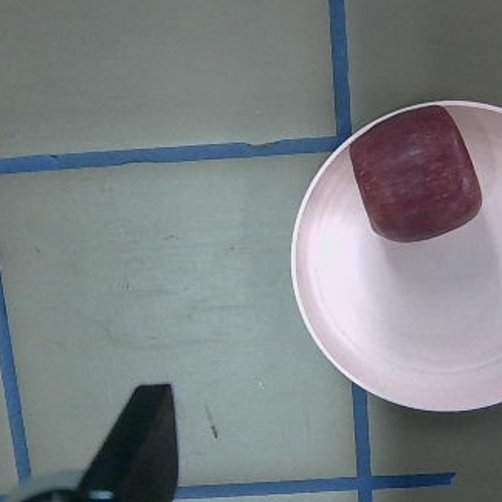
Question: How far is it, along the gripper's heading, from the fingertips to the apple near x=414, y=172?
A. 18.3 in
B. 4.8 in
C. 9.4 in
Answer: C. 9.4 in

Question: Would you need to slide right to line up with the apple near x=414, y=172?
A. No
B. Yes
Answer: B. Yes

